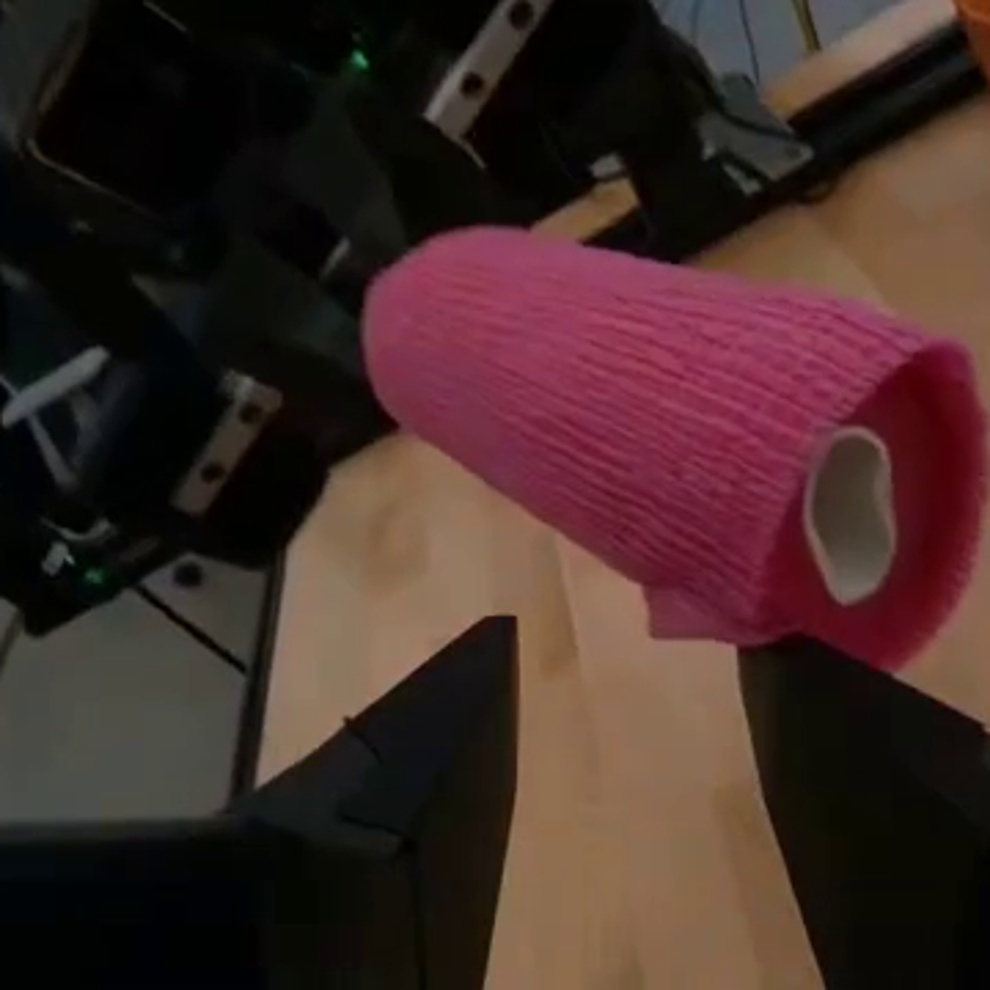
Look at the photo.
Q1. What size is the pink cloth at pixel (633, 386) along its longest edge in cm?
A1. Looks like 9.8cm.

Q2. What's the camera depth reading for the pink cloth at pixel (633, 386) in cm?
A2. That's 10.3cm.

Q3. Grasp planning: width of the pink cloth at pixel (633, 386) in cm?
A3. About 3.9cm, judging by the image.

